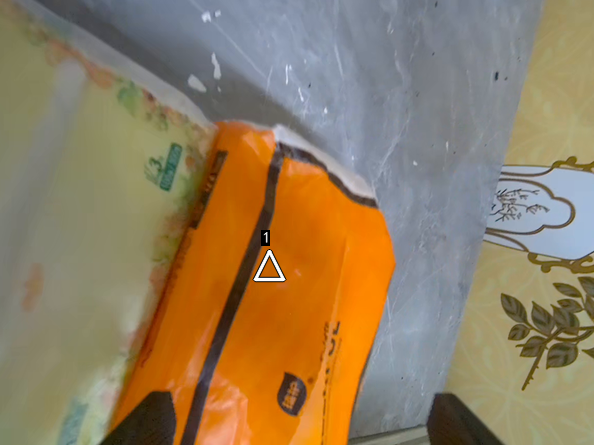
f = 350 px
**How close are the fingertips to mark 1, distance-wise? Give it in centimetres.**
Around 4.2 centimeters to mark 1.

